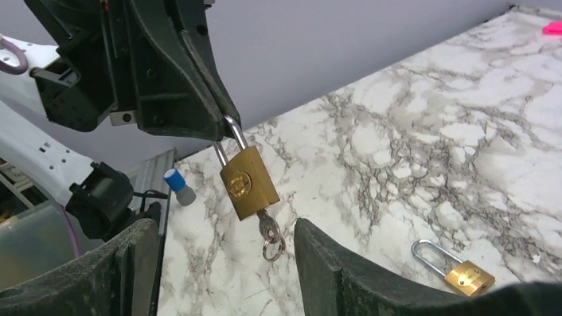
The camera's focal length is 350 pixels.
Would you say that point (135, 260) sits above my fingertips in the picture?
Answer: No.
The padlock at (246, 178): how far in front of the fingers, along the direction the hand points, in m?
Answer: 0.032m.
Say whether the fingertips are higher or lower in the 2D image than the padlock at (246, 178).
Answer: Lower.
